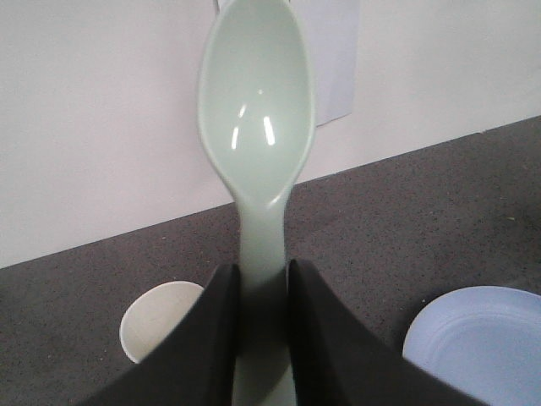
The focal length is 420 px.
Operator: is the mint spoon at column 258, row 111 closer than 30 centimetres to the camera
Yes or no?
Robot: Yes.
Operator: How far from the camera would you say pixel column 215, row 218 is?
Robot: Approx. 66.0 centimetres.
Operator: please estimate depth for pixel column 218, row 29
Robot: Approx. 13.1 centimetres.
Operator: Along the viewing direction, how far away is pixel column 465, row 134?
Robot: Approx. 73.5 centimetres.
